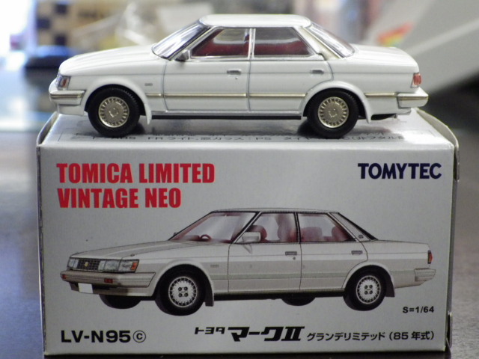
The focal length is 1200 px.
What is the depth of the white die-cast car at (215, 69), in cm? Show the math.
Endpoints: (48, 88), (427, 93)
Physical size ≈ 7.5 cm
Size in the image = √((427 − 48)² + (93 − 88)²) = 379 px
Depth = focal length × physical size / size in the image = 1200 × 7.5 / 379 = 23.7 cm
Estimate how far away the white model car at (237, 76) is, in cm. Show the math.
Endpoints: (48, 88), (427, 93)
Physical size ≈ 7.5 cm
Size in the image = √((427 − 48)² + (93 − 88)²) = 379 px
Depth = focal length × physical size / size in the image = 1200 × 7.5 / 379 = 23.7 cm
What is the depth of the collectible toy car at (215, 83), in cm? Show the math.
Endpoints: (48, 88), (427, 93)
Physical size ≈ 7.5 cm
Size in the image = √((427 − 48)² + (93 − 88)²) = 379 px
Depth = focal length × physical size / size in the image = 1200 × 7.5 / 379 = 23.7 cm
